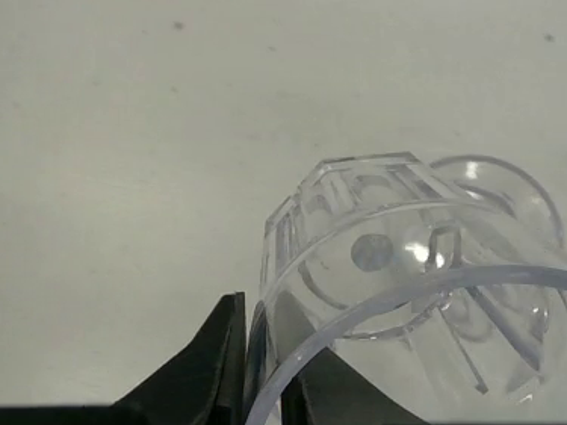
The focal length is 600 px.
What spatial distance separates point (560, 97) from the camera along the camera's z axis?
0.376 meters

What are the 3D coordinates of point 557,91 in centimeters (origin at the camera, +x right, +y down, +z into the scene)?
(17.2, -7.6, 37.7)

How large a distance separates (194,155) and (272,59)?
0.276 ft

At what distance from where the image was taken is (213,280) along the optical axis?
39.1 cm

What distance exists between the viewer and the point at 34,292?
1.335 ft

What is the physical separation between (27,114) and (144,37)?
0.102m

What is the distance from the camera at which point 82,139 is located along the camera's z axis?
417 mm

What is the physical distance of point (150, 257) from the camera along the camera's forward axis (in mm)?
399

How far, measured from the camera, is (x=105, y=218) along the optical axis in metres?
0.407

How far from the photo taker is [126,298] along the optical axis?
1.304 ft

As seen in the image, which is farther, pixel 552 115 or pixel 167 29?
pixel 167 29

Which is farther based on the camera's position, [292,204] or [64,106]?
[64,106]

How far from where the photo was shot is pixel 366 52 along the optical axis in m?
0.397

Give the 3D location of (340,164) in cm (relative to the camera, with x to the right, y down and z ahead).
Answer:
(3.7, -3.1, 38.5)

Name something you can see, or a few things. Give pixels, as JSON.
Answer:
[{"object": "clear tumbler", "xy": [421, 265]}]

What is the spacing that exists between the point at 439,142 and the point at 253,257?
14.1 centimetres

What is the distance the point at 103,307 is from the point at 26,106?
0.158 m
